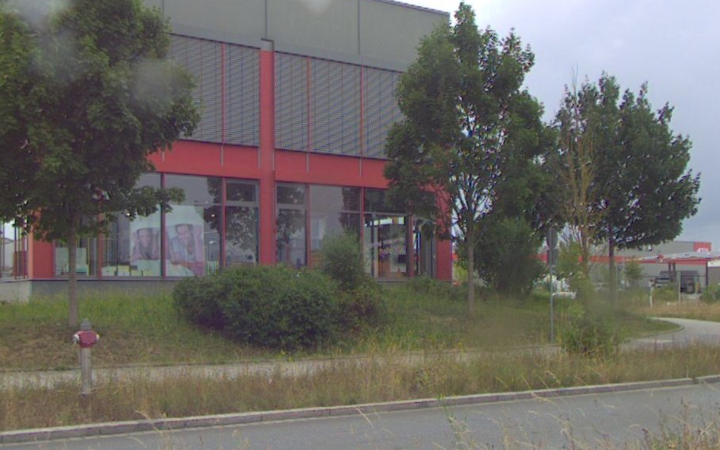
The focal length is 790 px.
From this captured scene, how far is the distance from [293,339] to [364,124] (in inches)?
579

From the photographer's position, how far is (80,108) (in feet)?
49.1

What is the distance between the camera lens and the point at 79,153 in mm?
15665

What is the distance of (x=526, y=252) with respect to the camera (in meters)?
31.5

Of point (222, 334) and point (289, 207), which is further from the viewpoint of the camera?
point (289, 207)

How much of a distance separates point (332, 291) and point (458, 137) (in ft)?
21.2

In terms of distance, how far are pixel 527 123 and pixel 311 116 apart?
8.93 meters

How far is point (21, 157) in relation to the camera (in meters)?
15.7

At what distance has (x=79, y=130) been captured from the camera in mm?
16394

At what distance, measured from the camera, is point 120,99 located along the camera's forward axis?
1494 centimetres

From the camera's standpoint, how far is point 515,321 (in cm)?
2464

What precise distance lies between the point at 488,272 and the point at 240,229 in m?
9.51

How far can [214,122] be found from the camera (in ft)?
88.1

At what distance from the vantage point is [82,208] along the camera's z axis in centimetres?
1710

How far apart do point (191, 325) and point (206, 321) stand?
2.02 ft

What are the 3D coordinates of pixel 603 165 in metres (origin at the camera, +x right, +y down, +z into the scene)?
(7.97, -1.85, 28.06)

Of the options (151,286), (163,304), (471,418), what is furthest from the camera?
(151,286)

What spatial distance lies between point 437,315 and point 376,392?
40.8 feet

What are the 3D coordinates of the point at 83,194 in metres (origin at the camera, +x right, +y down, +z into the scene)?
(-5.72, -0.63, 15.69)

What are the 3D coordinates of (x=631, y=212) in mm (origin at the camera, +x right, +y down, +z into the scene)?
(9150, -355, 28859)

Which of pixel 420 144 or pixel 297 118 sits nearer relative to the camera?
pixel 420 144

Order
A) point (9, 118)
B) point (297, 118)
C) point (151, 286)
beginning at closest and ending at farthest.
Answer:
point (9, 118), point (151, 286), point (297, 118)

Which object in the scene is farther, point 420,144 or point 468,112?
point 420,144
